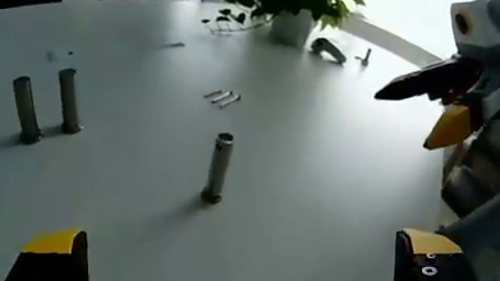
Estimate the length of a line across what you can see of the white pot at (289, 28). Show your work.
Physical size ≈ 13.1 cm
Opposite edges: (272, 22), (311, 31)
Apparent size = √((311 - 272)² + (31 - 22)²) = 40 px
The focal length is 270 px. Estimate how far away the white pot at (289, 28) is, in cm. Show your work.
Distance from the camera = focal length × physical size / apparent size = 270 × 13.1 / 40 = 88.4 cm
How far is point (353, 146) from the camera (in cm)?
36.9
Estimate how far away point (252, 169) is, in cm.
27.6
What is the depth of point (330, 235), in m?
0.217
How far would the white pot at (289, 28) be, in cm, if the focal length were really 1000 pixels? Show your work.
Distance from the camera = focal length × physical size / apparent size = 1000 × 13.1 / 40 = 327.5 cm
